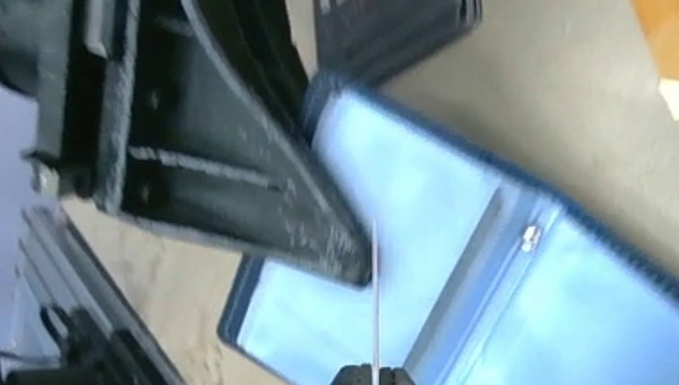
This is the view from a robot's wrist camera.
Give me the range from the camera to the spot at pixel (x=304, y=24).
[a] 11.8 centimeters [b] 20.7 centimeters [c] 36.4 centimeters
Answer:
c
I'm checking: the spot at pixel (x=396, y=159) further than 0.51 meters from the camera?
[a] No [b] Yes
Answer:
a
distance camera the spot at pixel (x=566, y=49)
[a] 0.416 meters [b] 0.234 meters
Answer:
b
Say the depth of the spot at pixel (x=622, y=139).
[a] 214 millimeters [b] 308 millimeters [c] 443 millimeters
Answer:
a
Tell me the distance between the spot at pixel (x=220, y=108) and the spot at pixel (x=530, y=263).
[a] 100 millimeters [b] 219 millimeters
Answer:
a
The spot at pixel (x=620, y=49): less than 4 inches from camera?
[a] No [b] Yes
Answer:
a
